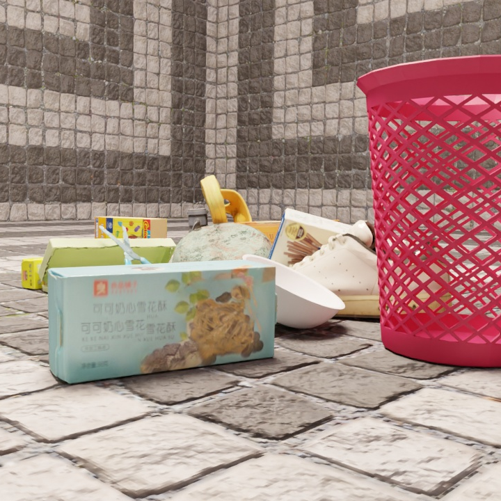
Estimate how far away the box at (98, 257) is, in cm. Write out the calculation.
Opposite edges: (38, 271), (173, 240)
Real size ≈ 18.7 cm
Size in pixels = sqrt((173 - 38)^2 + (271 - 240)^2) = 139 px
Focal length ≈ 640 px
Depth = focal length * real size / size in pixels = 640 * 18.7 / 139 = 86.1 cm
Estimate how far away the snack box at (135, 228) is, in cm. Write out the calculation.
Opposite edges: (95, 227), (167, 227)
Real size ≈ 11.9 cm
Size in pixels = 167 - 95 = 72 px
Depth = focal length * real size / size in pixels = 640 * 11.9 / 72 = 105.8 cm
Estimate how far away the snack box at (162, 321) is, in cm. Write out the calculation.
Opposite edges: (48, 325), (276, 315)
Real size ≈ 17.3 cm
Size in pixels = sqrt((276 - 48)^2 + (325 - 315)^2) = 228 px
Depth = focal length * real size / size in pixels = 640 * 17.3 / 228 = 48.6 cm
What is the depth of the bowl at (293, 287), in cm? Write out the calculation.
Opposite edges: (242, 257), (344, 308)
Real size ≈ 11.2 cm
Size in pixels = sqrt((344 - 242)^2 + (308 - 257)^2) = 114 px
Depth = focal length * real size / size in pixels = 640 * 11.2 / 114 = 62.9 cm
